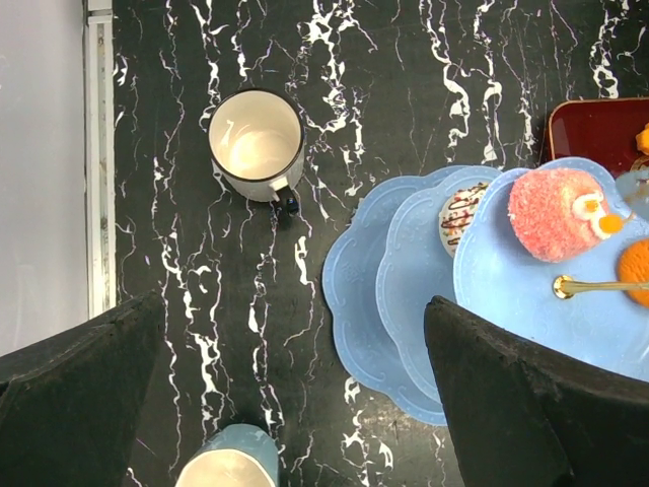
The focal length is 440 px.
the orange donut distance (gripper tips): 24.3 centimeters
